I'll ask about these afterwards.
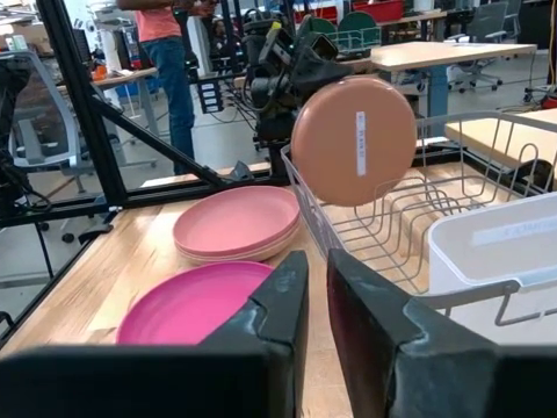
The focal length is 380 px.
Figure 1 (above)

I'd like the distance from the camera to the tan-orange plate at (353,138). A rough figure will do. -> 0.45 metres.
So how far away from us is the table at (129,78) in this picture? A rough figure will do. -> 3.41 metres.
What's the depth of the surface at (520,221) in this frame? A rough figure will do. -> 0.26 metres.
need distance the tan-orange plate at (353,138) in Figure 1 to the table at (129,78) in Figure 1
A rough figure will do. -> 3.48 metres.
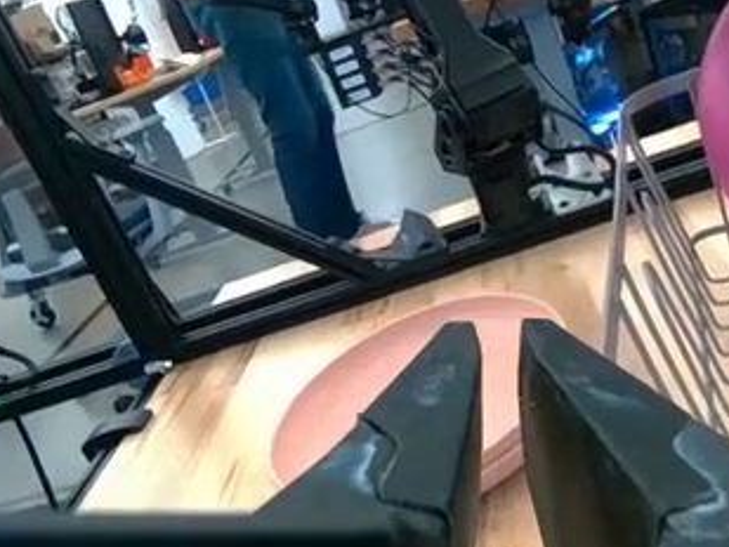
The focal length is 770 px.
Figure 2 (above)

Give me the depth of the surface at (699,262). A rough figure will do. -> 0.51 metres.
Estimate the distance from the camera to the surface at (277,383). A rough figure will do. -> 0.64 metres.
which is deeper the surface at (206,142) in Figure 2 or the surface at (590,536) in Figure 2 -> The surface at (206,142) in Figure 2.
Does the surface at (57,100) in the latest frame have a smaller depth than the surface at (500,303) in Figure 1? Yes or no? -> No.
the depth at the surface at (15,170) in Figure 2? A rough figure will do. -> 2.59 metres.
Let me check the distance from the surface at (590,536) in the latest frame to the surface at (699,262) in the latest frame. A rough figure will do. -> 0.48 metres.
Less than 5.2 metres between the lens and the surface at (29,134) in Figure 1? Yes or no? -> Yes.
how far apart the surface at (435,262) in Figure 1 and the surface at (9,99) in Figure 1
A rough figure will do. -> 0.94 metres.
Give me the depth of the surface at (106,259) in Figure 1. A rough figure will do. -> 0.61 metres.
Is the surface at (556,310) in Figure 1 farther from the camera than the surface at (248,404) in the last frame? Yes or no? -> No.
